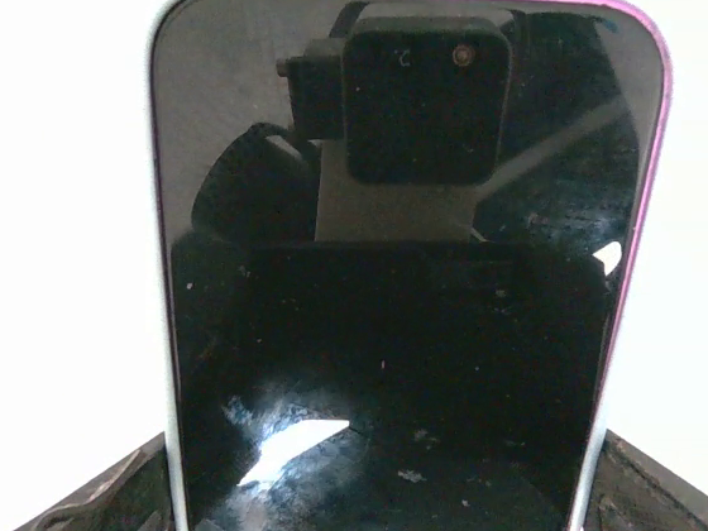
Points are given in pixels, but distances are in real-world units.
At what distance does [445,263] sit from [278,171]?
27mm

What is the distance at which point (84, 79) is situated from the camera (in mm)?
125

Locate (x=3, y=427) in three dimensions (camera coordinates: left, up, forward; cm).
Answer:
(10.7, -4.9, 15.2)

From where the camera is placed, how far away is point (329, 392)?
0.250ft

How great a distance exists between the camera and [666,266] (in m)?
0.11

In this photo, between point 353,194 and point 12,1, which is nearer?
point 353,194

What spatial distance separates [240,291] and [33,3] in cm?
10.4

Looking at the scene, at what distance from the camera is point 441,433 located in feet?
0.25

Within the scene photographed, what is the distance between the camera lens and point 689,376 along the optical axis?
113 mm

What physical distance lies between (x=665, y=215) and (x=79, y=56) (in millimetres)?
144

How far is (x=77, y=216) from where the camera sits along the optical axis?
13.3 centimetres

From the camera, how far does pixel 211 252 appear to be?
0.238 ft

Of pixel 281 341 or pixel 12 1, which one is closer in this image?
pixel 281 341

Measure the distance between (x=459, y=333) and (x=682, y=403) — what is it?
3.11 inches

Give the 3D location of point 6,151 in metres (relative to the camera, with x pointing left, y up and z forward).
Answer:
(0.091, 0.030, 0.133)

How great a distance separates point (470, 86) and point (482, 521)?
0.07 m

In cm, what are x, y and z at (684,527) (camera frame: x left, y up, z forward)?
(-4.1, -3.2, 5.8)

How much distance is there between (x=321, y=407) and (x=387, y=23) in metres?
0.06

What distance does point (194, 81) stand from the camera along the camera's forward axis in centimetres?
6.8

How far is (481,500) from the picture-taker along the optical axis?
79mm

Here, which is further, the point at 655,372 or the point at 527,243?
the point at 655,372
